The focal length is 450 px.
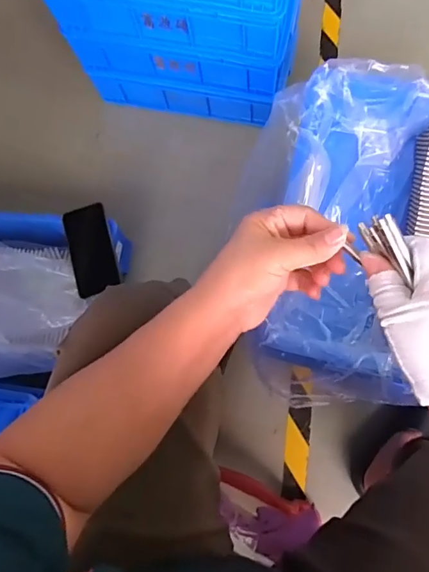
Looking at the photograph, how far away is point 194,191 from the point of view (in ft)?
3.405

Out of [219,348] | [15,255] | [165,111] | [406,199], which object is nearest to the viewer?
[219,348]

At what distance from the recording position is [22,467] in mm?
337

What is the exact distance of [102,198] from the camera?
37.27 inches

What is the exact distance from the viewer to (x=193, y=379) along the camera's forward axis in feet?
1.158

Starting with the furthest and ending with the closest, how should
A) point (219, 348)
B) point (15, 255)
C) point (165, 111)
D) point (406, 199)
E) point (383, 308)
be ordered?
point (165, 111), point (15, 255), point (406, 199), point (219, 348), point (383, 308)

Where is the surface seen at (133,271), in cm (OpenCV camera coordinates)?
(-18.1, -3.5, 103.1)

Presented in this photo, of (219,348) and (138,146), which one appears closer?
(219,348)

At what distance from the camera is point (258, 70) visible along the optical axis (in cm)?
78.1

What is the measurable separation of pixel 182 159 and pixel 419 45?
0.577 metres

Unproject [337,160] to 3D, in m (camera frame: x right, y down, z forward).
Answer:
(0.201, -0.206, 0.703)

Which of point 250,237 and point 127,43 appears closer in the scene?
point 250,237

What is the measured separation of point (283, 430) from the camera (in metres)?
0.810

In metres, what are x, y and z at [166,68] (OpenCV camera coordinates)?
(-0.090, -0.417, 0.838)

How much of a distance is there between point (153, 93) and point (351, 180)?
48.1 cm

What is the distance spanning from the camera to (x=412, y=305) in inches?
11.74

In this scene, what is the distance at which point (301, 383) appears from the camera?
815 mm

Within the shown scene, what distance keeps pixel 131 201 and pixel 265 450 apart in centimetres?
57.8

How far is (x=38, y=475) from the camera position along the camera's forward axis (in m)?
0.339

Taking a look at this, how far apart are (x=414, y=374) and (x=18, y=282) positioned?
26.63 inches

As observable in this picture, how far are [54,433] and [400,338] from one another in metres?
0.260

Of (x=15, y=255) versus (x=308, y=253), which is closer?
(x=308, y=253)
